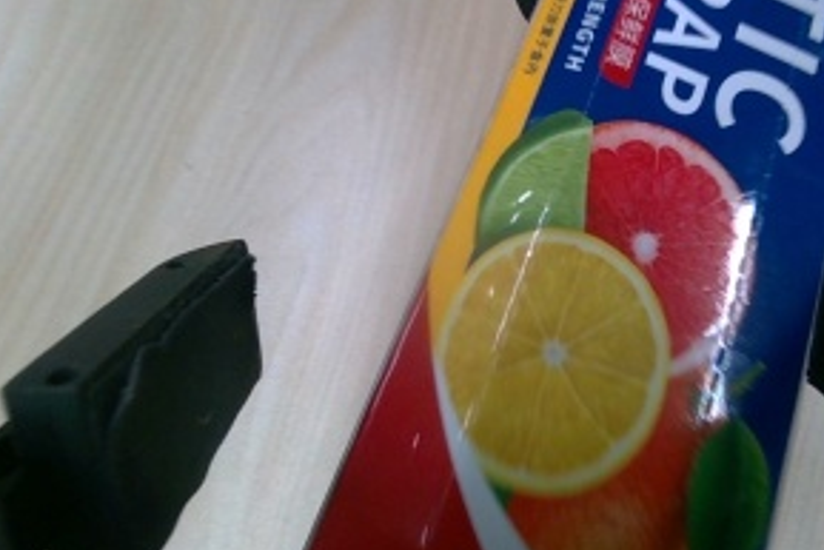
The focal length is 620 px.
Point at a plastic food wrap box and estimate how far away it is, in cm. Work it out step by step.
Pixel: (571, 440)
Edge pixels: (463, 194), (823, 271)
Size in pixels = √((823 − 463)² + (271 − 194)²) = 368 px
Actual size ≈ 4.8 cm
Distance from the camera = focal length × actual size ÷ size in pixels = 620 × 4.8 ÷ 368 = 8.1 cm
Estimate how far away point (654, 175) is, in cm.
8.5
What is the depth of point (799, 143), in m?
0.090
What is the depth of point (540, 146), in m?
0.085
